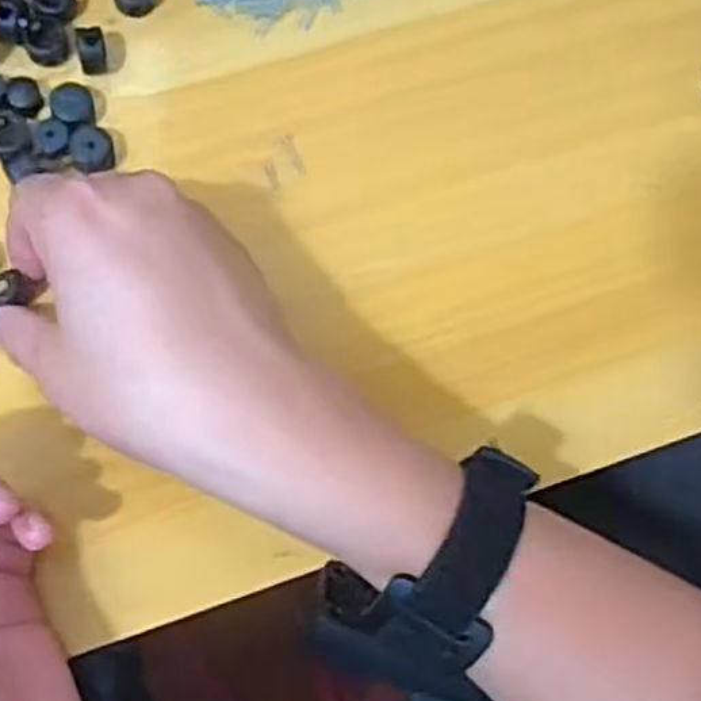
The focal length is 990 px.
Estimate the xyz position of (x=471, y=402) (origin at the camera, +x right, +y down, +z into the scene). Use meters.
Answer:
(0.046, 0.021, 0.391)

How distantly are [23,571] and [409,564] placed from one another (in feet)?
0.459

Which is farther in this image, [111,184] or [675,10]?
[675,10]

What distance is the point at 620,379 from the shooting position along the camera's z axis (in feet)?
1.341

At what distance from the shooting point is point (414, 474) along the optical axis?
11.44 inches

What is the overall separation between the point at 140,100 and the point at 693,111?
0.755 ft

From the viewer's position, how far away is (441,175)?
0.419 m

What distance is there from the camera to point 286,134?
0.412m

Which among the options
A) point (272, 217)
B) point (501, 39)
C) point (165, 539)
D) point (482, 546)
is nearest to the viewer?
point (482, 546)

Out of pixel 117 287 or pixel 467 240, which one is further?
pixel 467 240

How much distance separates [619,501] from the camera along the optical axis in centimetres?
41.6

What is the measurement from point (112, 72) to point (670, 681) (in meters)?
0.305

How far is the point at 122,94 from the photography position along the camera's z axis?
0.407 m

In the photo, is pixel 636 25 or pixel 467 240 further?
pixel 636 25

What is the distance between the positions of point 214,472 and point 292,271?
130 millimetres

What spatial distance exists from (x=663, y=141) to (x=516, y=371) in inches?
4.77

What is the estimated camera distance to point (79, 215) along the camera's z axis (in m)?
0.300

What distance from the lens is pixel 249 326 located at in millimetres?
296

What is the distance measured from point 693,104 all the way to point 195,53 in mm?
209

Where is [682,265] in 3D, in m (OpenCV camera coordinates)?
(0.134, -0.032, 0.428)

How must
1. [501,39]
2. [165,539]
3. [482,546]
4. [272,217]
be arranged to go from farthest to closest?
[501,39] → [272,217] → [165,539] → [482,546]

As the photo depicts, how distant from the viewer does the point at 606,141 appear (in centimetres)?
44.0

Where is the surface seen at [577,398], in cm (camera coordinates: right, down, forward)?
(8.8, 2.1, 40.2)
